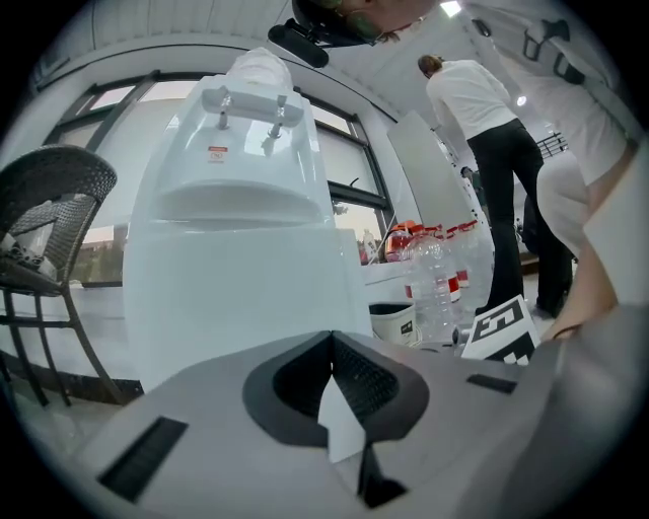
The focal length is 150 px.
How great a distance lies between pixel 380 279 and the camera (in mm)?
768

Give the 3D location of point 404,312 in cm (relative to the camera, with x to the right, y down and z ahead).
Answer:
(23.9, 17.6, 44.1)

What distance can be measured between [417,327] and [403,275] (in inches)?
17.51

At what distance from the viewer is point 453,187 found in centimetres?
96.8

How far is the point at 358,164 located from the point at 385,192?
0.418m

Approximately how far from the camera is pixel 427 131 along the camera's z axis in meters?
1.046

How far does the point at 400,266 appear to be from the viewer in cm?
88.4

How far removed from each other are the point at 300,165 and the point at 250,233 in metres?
0.187

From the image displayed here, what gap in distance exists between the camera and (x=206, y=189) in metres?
0.130

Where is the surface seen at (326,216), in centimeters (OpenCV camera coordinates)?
(-0.4, -6.8, 24.9)

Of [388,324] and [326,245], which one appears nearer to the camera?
[326,245]

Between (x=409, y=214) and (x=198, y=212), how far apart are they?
150.8 centimetres

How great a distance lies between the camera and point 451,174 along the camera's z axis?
963mm

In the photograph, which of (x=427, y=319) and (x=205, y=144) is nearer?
(x=205, y=144)

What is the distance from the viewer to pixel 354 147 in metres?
1.545

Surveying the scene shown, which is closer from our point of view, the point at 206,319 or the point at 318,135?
the point at 206,319

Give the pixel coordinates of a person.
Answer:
[496,133]

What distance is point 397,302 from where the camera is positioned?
58.0cm
